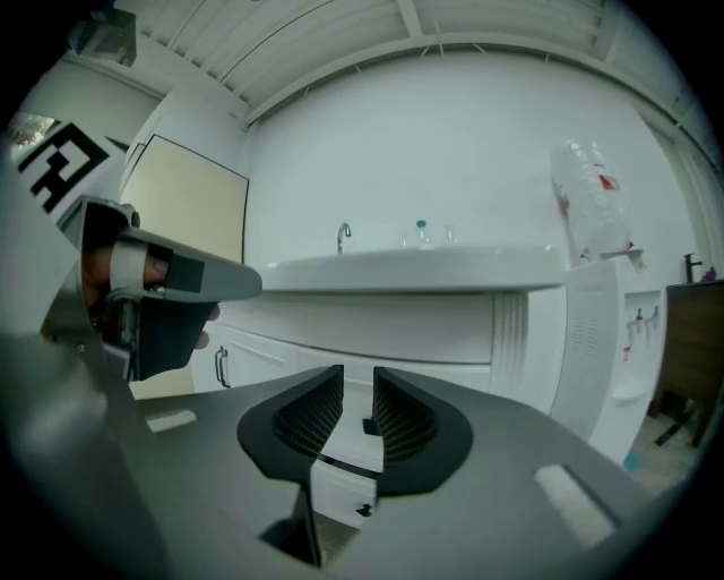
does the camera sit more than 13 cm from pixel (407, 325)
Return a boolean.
true
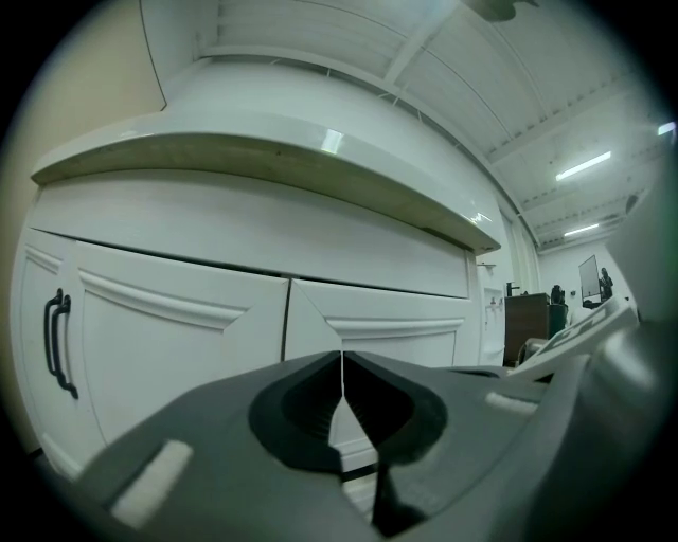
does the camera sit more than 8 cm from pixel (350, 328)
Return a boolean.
true
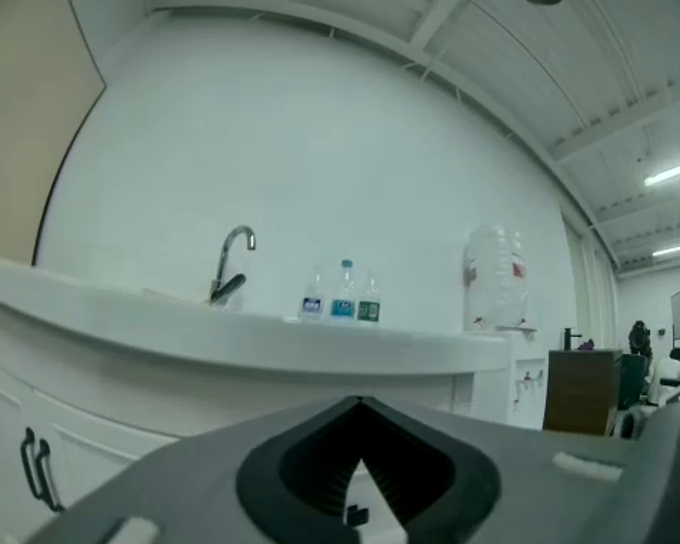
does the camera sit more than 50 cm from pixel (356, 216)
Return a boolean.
true
